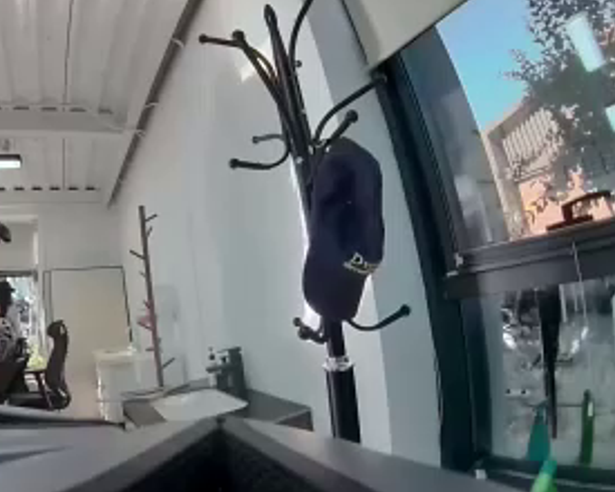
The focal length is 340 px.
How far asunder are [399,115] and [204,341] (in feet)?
4.41

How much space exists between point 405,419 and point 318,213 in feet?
2.04

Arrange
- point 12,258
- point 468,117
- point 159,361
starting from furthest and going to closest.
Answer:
1. point 12,258
2. point 159,361
3. point 468,117

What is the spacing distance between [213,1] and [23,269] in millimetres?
3382

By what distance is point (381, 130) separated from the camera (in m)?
1.00

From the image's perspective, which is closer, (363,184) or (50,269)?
(363,184)

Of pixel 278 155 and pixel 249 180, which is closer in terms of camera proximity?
pixel 278 155

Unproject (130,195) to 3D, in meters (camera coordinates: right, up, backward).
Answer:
(-1.702, 0.514, -2.974)

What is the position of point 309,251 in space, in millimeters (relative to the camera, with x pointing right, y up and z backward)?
(4, -8, -527)

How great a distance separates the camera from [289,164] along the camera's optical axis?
3.481ft

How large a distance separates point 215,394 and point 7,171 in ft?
10.95

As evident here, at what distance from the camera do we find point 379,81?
69.5cm

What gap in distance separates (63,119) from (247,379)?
242.8 centimetres

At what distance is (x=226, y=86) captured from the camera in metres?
1.36

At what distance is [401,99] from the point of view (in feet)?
3.40

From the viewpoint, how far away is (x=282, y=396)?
111.3cm

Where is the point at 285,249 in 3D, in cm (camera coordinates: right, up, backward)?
(-7.1, -1.1, -109.6)

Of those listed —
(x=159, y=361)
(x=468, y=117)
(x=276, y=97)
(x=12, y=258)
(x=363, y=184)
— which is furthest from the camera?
(x=12, y=258)

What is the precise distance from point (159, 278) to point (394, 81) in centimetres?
191.2

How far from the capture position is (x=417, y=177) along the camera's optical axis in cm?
99.7

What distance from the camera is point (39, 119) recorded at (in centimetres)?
200.5

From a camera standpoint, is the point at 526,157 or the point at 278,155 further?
the point at 278,155

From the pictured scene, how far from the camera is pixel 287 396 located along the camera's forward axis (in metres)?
1.09
